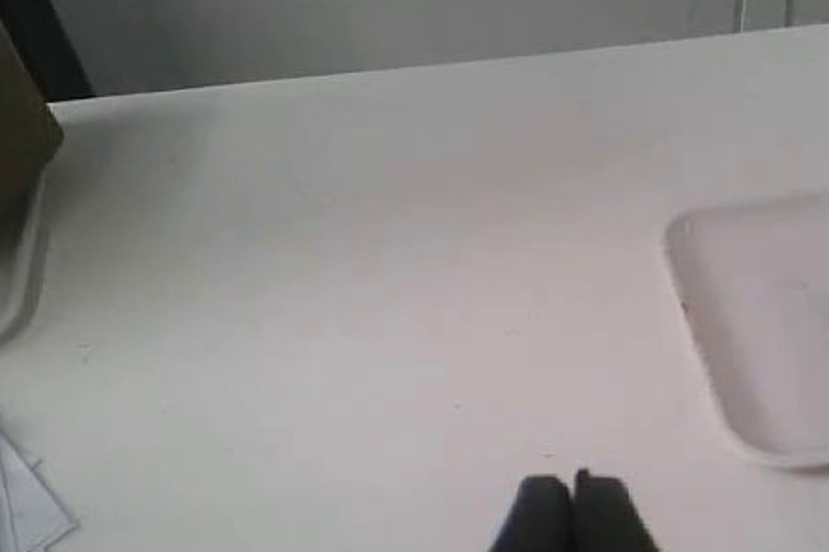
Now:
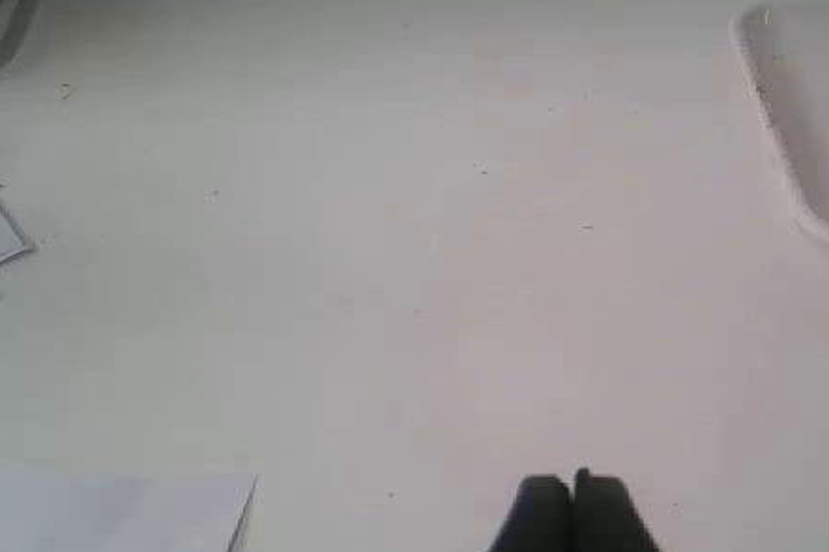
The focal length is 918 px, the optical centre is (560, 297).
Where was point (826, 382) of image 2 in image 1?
out of view
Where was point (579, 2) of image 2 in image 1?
[525, 215]
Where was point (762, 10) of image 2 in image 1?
[684, 219]
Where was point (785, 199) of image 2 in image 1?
[711, 413]
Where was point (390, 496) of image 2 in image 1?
out of view
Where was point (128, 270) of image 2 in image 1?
[162, 540]
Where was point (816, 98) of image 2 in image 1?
[733, 305]
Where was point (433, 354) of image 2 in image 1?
out of view
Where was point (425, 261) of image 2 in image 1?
[414, 505]
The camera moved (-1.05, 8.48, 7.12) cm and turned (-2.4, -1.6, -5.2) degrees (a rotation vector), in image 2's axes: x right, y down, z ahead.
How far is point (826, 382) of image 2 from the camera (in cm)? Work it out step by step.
Same point in image 1: out of view, so can't triangulate
Depth: about 30.4 cm
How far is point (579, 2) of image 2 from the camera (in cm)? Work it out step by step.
Same point in image 1: (525, 215)
Lens distortion: small
With the camera's turn undone = (525, 215) rotated by (2.4, 1.6, 5.2) degrees = (560, 174)
Parallax in y = 174 - 2 = 172 px
Pixels from centre = 174 - 297 = -123 px
Depth = (focal length * move down - pixels from centre * move ahead) / parallax = (918 * 8.48 - (-123) * 7.12) / 172 = (7784.64 - (-875.76)) / 172 = 8660.4 / 172 = 50.4 cm
